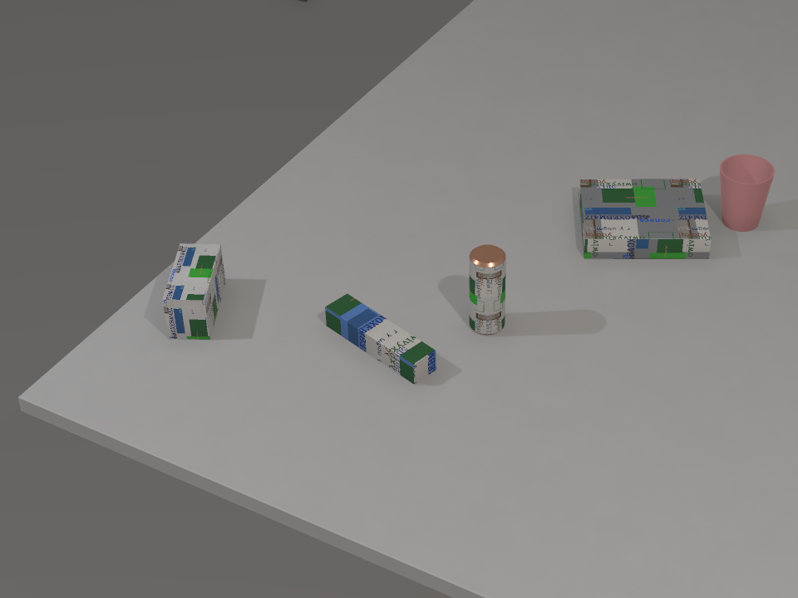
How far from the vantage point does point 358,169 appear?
2.693 m

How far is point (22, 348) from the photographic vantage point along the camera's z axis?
11.297 ft

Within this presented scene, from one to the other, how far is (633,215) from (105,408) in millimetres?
881

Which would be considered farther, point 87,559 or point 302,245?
point 87,559

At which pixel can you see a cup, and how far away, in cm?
[744, 190], 246.1 cm

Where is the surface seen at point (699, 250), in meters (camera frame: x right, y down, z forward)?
(0.470, -0.076, 2.457)

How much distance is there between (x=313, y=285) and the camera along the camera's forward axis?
8.016 feet

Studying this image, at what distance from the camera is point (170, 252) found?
3705 millimetres

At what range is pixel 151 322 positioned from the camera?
2.382 metres

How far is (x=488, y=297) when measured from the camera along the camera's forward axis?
2.288 m

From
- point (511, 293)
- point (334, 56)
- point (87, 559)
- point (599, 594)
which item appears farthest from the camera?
point (334, 56)

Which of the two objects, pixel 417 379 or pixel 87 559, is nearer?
pixel 417 379

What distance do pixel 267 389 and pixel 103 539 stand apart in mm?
887

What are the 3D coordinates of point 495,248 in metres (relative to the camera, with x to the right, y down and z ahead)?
(0.141, -0.073, 2.280)

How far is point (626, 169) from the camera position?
8.762 feet

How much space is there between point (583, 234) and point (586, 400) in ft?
1.187

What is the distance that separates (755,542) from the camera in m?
1.998

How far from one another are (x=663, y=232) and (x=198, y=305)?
734 mm
